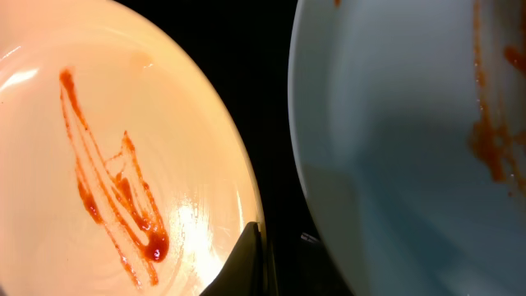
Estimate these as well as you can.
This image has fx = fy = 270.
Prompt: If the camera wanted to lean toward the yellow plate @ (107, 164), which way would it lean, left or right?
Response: left

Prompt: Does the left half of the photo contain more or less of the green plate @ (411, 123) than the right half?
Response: less

